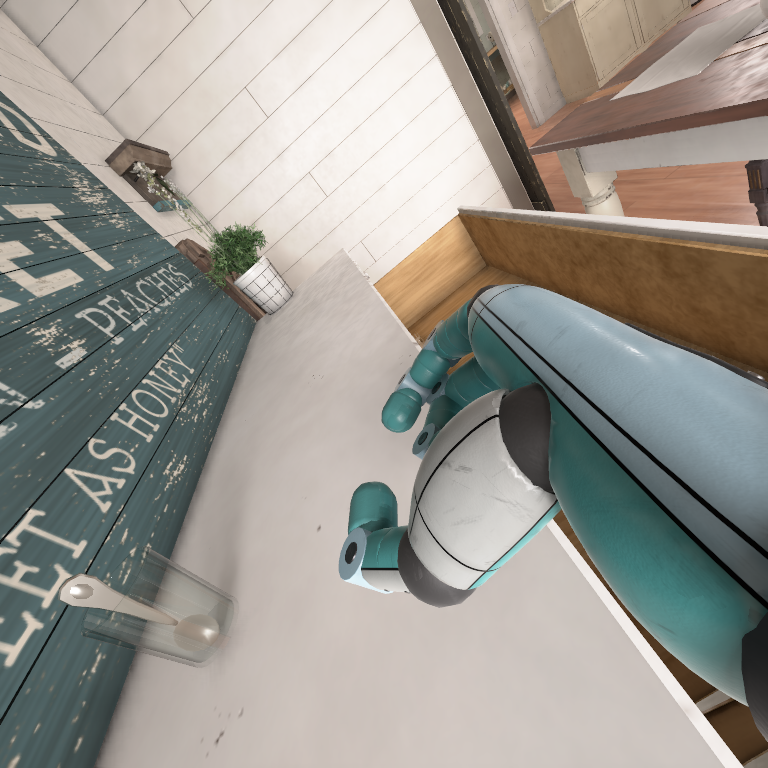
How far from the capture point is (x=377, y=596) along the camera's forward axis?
26.2cm

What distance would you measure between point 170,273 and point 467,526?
1.268 m

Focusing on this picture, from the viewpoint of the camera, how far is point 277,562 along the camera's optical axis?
35.7 centimetres

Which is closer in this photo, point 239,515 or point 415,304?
point 239,515

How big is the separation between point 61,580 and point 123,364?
40.8 cm

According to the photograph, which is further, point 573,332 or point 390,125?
point 390,125

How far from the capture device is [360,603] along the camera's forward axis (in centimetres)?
26.7

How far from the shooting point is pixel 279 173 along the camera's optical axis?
6.642ft

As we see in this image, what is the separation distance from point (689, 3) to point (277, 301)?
18.235ft

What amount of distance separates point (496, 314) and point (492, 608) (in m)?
0.178

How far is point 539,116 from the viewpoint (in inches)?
176.78

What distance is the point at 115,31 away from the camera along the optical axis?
1.664 m

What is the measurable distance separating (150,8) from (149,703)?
98.75 inches

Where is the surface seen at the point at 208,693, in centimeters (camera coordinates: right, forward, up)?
(-14.1, 29.8, -24.9)

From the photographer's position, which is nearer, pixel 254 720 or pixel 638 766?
pixel 638 766

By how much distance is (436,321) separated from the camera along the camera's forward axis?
3.185ft

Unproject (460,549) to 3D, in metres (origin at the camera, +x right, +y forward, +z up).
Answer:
(0.020, 0.096, -0.043)

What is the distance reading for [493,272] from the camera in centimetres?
95.9

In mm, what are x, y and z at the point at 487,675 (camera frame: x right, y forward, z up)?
(53, 189, -149)

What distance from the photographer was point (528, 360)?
3.65 inches

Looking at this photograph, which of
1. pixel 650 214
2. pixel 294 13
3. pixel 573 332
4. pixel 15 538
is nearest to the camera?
pixel 573 332

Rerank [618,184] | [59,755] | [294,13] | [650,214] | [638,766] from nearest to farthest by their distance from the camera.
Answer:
[638,766] → [59,755] → [294,13] → [650,214] → [618,184]

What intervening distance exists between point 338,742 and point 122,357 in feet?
2.357
